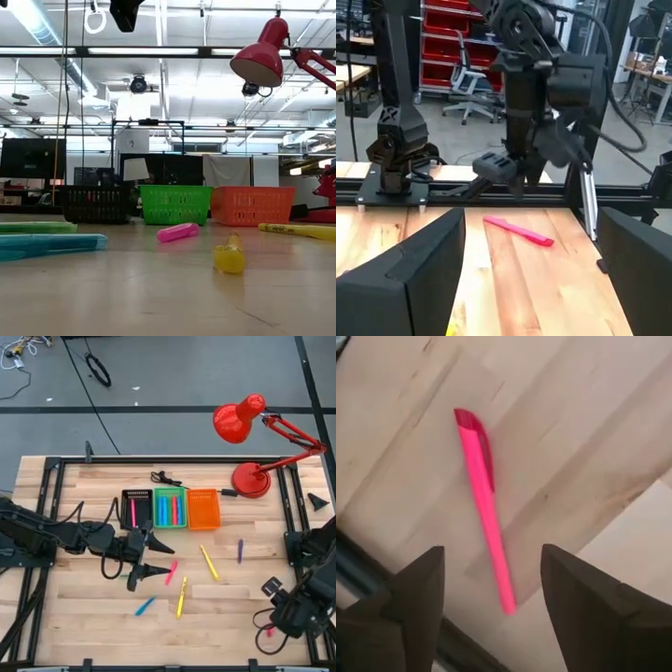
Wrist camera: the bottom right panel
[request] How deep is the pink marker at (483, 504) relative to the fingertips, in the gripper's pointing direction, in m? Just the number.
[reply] 0.079
